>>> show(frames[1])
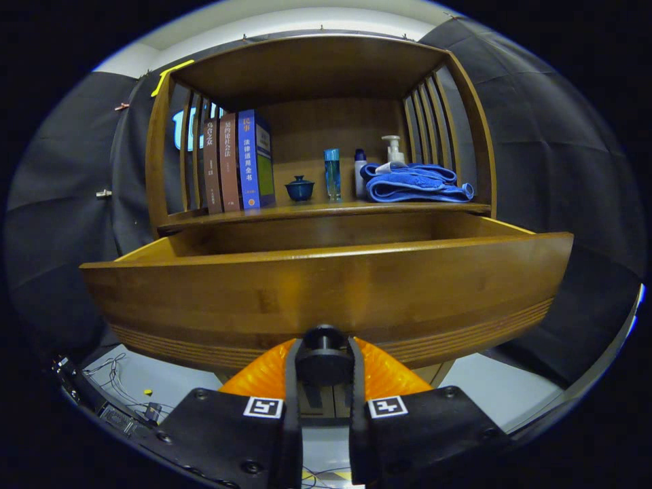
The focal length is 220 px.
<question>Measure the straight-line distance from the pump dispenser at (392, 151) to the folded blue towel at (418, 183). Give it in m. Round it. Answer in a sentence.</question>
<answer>Measured point to point, the pump dispenser at (392, 151) and the folded blue towel at (418, 183) are 0.25 m apart.</answer>
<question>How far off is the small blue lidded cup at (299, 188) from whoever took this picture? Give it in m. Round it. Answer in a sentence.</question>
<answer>The camera sees the small blue lidded cup at (299, 188) at a depth of 0.49 m.</answer>
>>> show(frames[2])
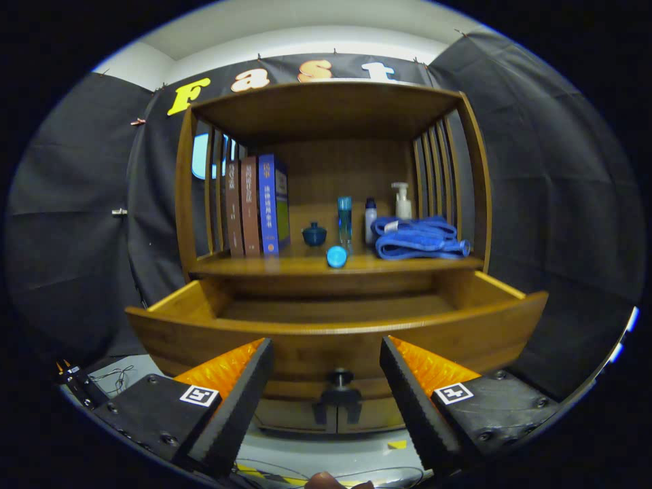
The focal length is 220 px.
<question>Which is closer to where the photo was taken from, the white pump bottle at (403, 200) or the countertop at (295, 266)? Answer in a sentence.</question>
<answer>When the white pump bottle at (403, 200) and the countertop at (295, 266) are compared by distance to the camera, the closer is the countertop.</answer>
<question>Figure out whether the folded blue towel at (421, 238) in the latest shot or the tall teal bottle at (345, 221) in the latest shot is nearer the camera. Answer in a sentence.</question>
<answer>Between the tall teal bottle at (345, 221) in the latest shot and the folded blue towel at (421, 238) in the latest shot, the one closer to the camera is the folded blue towel.</answer>
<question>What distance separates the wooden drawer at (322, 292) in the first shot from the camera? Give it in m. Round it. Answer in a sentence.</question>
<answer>From the lens, the wooden drawer at (322, 292) in the first shot is about 0.13 m away.</answer>
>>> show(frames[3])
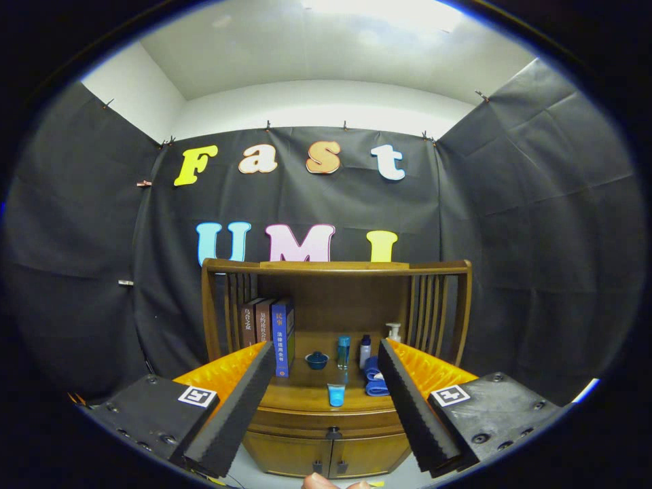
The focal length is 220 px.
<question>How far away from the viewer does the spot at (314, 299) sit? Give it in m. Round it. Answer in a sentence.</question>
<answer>The image puts the spot at (314, 299) at a depth of 0.72 m.</answer>
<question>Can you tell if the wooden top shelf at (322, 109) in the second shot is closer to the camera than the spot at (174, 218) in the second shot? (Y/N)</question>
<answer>Y</answer>
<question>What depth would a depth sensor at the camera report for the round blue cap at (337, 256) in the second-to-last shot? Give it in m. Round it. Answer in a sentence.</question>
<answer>Judging by eye, the round blue cap at (337, 256) in the second-to-last shot is 0.35 m from the camera.</answer>
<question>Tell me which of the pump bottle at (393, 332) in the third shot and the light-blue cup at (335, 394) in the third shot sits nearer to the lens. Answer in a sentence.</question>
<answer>Out of the pump bottle at (393, 332) in the third shot and the light-blue cup at (335, 394) in the third shot, closest to the camera is the light-blue cup.</answer>
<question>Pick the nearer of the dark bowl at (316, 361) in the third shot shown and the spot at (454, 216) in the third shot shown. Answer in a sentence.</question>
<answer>Checking the dark bowl at (316, 361) in the third shot shown against the spot at (454, 216) in the third shot shown, the one with less depth is the dark bowl at (316, 361) in the third shot shown.</answer>
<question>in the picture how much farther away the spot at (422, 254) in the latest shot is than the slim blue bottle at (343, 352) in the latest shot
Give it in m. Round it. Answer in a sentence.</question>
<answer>The offset in depth of the spot at (422, 254) in the latest shot relative to the slim blue bottle at (343, 352) in the latest shot is 0.48 m.</answer>
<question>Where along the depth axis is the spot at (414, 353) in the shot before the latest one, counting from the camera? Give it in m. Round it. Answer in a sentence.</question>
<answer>Judging by eye, the spot at (414, 353) in the shot before the latest one is 0.11 m from the camera.</answer>
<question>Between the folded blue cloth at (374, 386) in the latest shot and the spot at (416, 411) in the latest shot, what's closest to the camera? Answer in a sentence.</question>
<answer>Depth-wise, of the folded blue cloth at (374, 386) in the latest shot and the spot at (416, 411) in the latest shot, the nearer is the spot at (416, 411) in the latest shot.</answer>
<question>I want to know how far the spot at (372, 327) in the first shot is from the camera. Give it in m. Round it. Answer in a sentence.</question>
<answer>Measured from the camera, the spot at (372, 327) in the first shot is 0.14 m away.</answer>
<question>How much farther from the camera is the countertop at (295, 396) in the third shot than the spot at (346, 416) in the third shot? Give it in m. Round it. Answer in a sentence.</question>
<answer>The depth of the countertop at (295, 396) in the third shot minus the depth of the spot at (346, 416) in the third shot comes out to 0.08 m.</answer>
